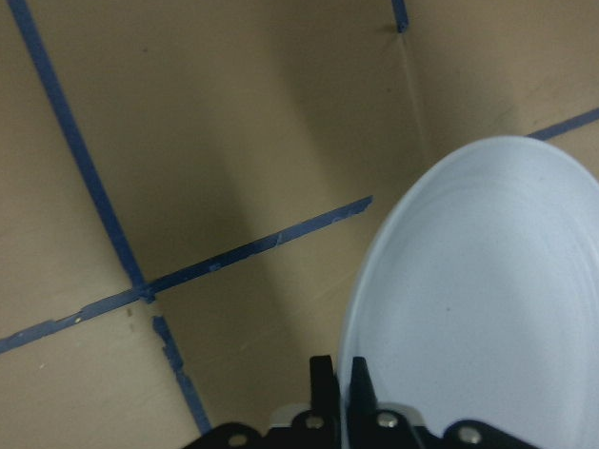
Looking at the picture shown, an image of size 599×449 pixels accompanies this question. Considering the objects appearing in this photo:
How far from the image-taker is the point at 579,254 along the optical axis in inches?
8.13

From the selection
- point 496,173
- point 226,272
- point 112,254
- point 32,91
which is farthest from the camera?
point 226,272

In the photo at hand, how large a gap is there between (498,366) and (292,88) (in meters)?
0.224

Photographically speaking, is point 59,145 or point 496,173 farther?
point 59,145

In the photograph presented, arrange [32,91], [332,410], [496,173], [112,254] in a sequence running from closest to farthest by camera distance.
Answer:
[332,410], [496,173], [32,91], [112,254]

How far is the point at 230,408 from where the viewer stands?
1.178ft

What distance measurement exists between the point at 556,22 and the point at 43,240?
427 mm

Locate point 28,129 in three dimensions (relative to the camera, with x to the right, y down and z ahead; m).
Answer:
(-0.175, -0.061, 0.285)

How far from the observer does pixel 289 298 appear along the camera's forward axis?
13.87 inches

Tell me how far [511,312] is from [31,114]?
0.992 ft

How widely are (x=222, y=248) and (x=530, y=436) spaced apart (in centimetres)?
22.4

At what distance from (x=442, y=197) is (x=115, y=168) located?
0.733 ft

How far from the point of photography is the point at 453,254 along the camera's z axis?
7.33 inches

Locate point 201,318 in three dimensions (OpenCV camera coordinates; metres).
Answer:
(-0.075, 0.072, 0.338)

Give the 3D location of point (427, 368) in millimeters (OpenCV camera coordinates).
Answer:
(54, 61, 185)

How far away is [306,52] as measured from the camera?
31.7 cm

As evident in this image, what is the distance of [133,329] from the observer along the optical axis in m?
0.328

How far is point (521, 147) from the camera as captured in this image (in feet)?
0.589

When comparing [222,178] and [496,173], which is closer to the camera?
[496,173]

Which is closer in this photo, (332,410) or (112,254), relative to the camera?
(332,410)

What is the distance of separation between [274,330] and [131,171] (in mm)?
163

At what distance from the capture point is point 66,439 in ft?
1.088

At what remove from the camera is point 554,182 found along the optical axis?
0.190m
